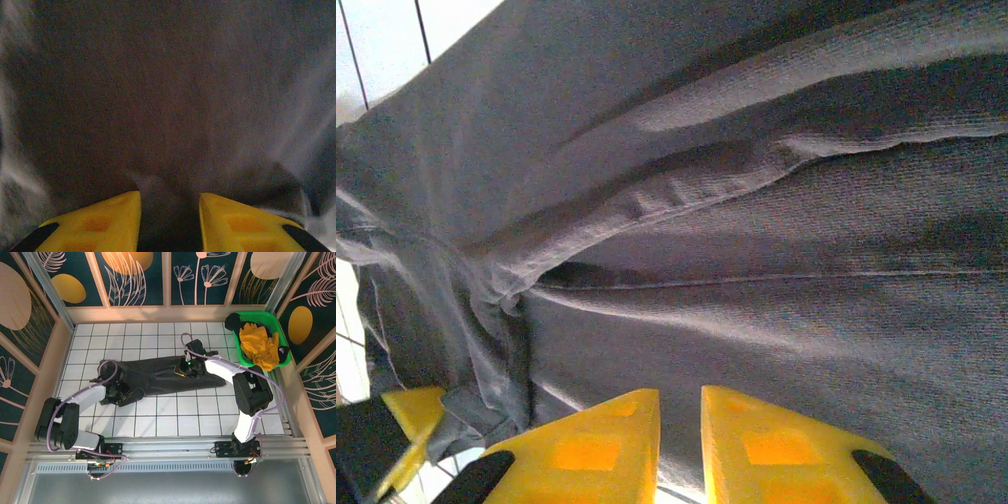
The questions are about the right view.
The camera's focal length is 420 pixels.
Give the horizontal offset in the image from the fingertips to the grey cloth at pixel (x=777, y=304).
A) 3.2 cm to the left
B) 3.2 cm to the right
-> B
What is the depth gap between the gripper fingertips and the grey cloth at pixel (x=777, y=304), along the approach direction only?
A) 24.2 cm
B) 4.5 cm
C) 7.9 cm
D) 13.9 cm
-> B
